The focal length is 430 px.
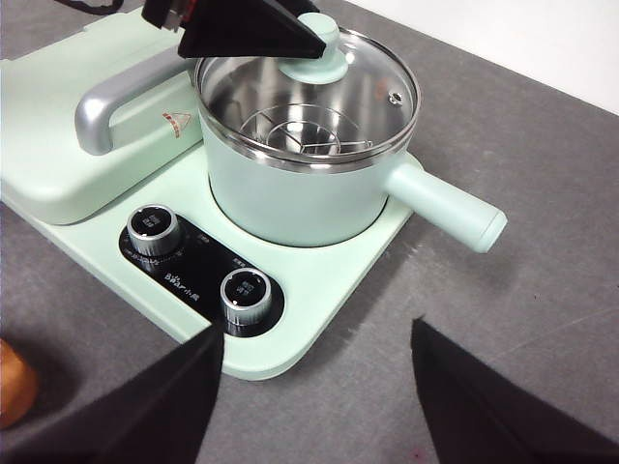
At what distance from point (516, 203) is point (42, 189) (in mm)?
434

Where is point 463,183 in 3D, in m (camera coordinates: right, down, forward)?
(0.160, -0.052, 0.477)

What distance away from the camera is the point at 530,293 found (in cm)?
39.7

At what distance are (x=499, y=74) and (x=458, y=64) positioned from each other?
0.191 ft

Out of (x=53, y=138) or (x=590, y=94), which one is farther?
(x=590, y=94)

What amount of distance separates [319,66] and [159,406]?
24.9 cm

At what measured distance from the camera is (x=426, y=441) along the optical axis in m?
0.310

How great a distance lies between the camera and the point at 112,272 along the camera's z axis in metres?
0.302

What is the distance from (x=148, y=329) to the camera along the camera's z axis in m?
0.338

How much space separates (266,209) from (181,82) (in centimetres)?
14.4

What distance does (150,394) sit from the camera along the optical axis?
83mm

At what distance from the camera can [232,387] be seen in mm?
319

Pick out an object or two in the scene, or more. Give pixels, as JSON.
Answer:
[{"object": "lid", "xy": [307, 91]}, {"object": "wire rack", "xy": [305, 130]}]

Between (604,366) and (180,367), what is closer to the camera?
(180,367)

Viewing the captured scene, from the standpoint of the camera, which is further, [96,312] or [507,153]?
[507,153]

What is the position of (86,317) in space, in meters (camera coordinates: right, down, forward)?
(-0.178, 0.067, 0.338)

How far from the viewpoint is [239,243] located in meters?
0.331

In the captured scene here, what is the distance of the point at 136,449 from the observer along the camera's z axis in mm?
75
